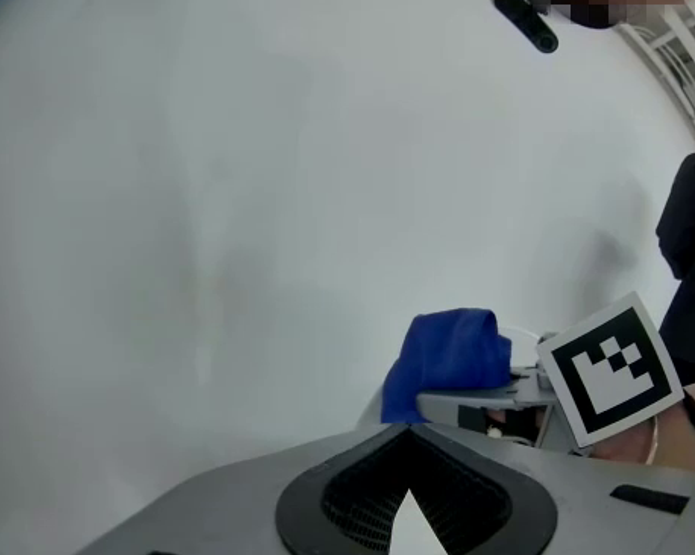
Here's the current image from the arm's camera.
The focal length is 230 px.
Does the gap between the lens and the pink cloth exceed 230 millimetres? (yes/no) not in this picture
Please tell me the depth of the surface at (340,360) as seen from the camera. 553 millimetres
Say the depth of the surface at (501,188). 501 millimetres
